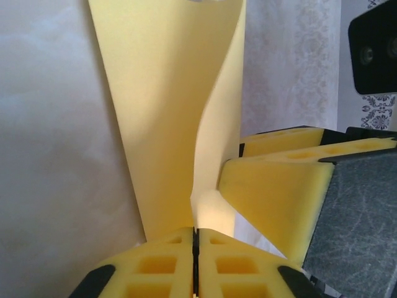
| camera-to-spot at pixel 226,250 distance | 72 millimetres |
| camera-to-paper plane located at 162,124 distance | 90 millimetres |
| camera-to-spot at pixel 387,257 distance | 77 millimetres |
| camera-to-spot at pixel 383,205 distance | 74 millimetres |
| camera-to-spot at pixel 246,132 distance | 166 millimetres |
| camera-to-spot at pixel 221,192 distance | 99 millimetres |
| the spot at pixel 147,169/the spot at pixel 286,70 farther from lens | the spot at pixel 286,70 |
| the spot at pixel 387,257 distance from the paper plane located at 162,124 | 87 millimetres |
